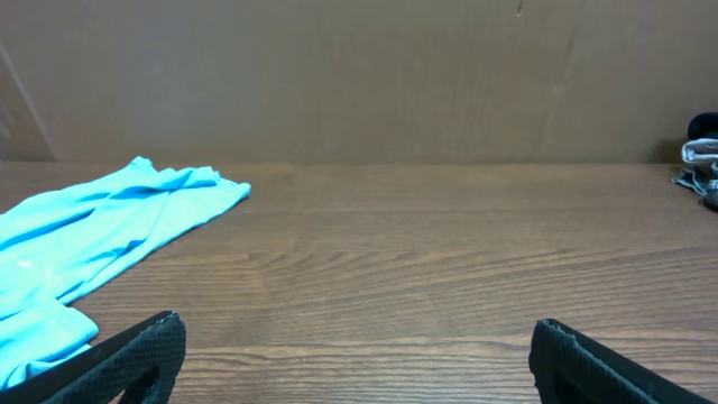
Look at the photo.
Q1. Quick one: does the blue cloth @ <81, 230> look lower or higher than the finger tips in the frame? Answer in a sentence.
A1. The blue cloth @ <81, 230> is higher in the frame.

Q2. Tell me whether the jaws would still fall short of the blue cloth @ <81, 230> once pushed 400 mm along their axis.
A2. No

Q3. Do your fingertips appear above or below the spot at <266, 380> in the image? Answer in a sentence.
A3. The fingertips appear above the spot at <266, 380> in the image.

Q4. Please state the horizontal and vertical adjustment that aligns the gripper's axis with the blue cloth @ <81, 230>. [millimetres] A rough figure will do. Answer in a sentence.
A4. The gripper should go 311 mm to the left and 133 mm down.

